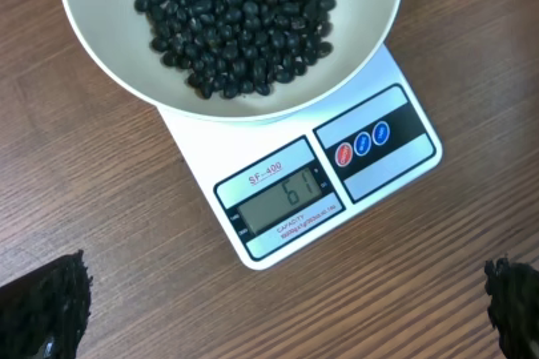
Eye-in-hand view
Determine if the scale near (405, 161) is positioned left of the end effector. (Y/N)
N
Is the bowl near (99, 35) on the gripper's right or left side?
That's left.
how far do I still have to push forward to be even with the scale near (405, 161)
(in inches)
About 7.0 in, forward only.
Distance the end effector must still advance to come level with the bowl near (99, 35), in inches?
Estimated 5.6 in.
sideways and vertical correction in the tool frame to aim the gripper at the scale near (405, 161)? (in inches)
Move the gripper 2.8 in right and 2.9 in down.
